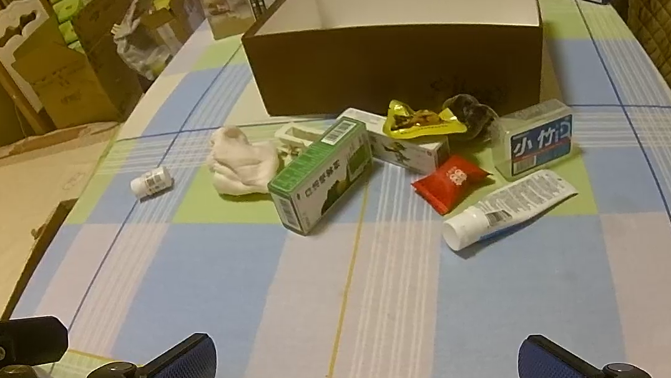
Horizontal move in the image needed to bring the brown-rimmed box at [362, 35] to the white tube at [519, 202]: right.
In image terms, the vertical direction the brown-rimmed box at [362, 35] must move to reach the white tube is down.
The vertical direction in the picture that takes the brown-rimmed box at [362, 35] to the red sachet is down.
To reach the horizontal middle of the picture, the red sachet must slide left.
